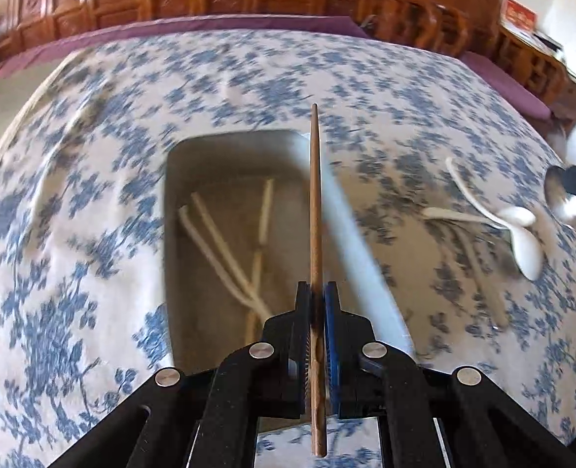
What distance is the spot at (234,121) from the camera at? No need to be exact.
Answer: The spot at (234,121) sits 13 in from the camera.
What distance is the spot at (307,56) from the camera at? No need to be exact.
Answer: The spot at (307,56) sits 19 in from the camera.
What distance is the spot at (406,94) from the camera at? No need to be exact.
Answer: The spot at (406,94) sits 17 in from the camera.
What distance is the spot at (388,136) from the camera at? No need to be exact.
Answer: The spot at (388,136) sits 14 in from the camera.
